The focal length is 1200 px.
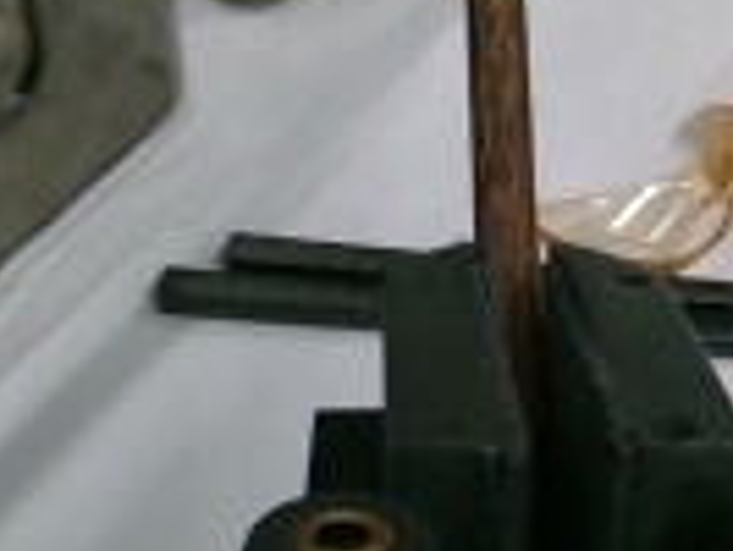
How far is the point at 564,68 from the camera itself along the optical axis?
0.24 meters

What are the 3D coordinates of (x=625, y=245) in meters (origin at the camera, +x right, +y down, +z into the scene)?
(0.046, -0.005, 0.211)

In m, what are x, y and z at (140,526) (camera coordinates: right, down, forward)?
(-0.034, 0.038, 0.181)

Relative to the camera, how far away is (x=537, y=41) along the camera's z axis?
239mm

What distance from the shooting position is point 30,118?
0.19 meters

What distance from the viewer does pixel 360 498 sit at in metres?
0.07

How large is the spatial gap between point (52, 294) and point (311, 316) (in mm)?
44

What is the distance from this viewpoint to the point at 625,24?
0.24 meters

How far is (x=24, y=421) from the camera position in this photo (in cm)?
19.0

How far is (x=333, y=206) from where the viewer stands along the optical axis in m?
0.21

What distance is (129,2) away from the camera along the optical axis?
193 millimetres

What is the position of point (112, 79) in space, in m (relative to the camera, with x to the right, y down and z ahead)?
(-0.042, -0.033, 0.201)

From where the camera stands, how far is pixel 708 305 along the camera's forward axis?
8.02 inches
